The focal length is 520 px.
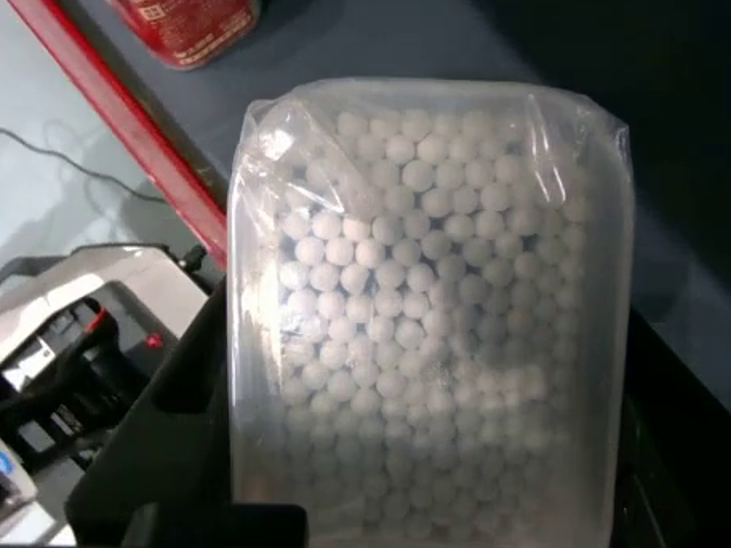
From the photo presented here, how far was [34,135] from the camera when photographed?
1.170 metres

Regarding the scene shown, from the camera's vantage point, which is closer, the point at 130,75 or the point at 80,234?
the point at 130,75

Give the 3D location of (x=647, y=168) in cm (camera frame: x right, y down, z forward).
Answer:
(12.4, -4.7, 23.0)

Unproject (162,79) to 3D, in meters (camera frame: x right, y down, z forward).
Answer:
(-0.088, -0.084, 0.227)

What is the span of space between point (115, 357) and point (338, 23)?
849mm

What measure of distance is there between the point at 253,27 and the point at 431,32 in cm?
7.8

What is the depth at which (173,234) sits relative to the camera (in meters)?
1.157

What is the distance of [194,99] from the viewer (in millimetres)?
227

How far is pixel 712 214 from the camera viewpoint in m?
0.230

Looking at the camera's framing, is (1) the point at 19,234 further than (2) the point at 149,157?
Yes

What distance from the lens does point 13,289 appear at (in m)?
0.926

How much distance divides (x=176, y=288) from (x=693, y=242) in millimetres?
849

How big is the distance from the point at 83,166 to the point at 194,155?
43.49 inches

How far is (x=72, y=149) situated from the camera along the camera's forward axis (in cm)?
116.8

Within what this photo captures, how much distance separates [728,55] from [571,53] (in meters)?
0.072

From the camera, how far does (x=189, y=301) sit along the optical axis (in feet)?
3.037

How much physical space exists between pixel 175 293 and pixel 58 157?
1.690 ft

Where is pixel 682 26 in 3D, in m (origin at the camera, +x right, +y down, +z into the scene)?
(0.143, -0.112, 0.236)

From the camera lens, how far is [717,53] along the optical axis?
0.235 metres

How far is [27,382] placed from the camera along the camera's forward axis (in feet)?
3.015
